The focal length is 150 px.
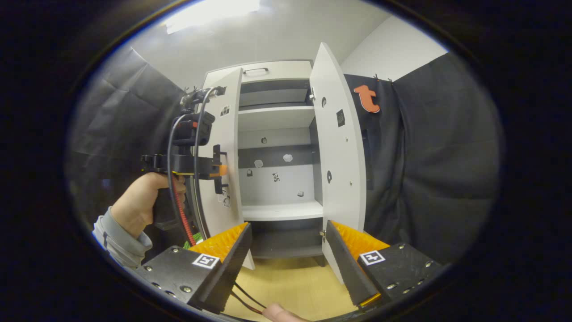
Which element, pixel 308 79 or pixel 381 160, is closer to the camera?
pixel 308 79

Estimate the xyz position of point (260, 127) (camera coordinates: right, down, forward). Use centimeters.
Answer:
(-13.8, -22.3, 72.5)

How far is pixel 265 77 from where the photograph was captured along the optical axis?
0.467 meters

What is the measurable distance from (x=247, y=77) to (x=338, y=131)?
1.443 feet

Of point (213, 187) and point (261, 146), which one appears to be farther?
point (261, 146)

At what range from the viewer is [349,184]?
27.6 centimetres

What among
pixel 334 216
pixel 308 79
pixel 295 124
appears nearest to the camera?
pixel 334 216

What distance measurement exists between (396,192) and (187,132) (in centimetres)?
124.0

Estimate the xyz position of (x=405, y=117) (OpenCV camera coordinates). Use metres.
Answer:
(0.985, -0.441, 0.833)

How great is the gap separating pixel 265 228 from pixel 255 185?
0.303 m

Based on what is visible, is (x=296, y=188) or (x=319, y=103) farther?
(x=296, y=188)

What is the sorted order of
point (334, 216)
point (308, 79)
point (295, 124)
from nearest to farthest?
1. point (334, 216)
2. point (308, 79)
3. point (295, 124)

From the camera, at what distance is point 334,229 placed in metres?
0.125

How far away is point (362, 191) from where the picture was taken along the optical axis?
9.15 inches

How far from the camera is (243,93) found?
591 millimetres

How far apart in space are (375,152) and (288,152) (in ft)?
2.070

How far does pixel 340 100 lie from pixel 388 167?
0.881 m

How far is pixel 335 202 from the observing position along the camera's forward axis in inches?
14.08

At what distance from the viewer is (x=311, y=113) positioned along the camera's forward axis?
0.570m

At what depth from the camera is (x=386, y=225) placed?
0.868m

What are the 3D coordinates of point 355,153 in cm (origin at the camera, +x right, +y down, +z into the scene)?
(12.8, -2.3, 24.3)

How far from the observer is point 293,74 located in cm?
47.4

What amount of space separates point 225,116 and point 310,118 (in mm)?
421
